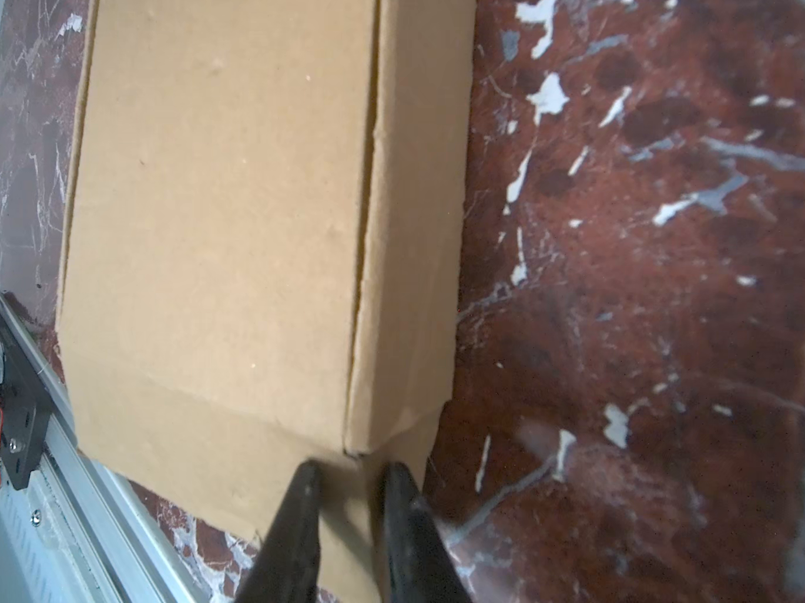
Query: How far apart are the jaw tips and the box located at column 265, row 215?
Result: Distance from the fingertips to the box located at column 265, row 215: 0.063 meters.
